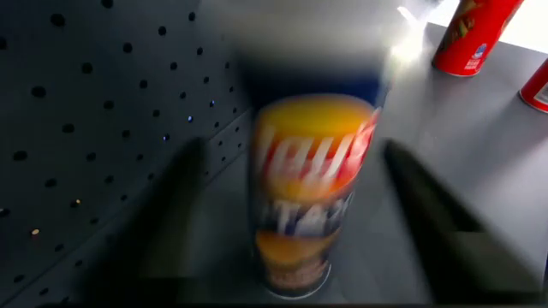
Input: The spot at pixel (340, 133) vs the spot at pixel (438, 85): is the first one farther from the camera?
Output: no
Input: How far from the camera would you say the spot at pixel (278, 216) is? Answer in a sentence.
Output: The spot at pixel (278, 216) lies at roughly 137 millimeters from the camera.
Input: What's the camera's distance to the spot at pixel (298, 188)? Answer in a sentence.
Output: The distance between the lens and the spot at pixel (298, 188) is 122 millimeters.
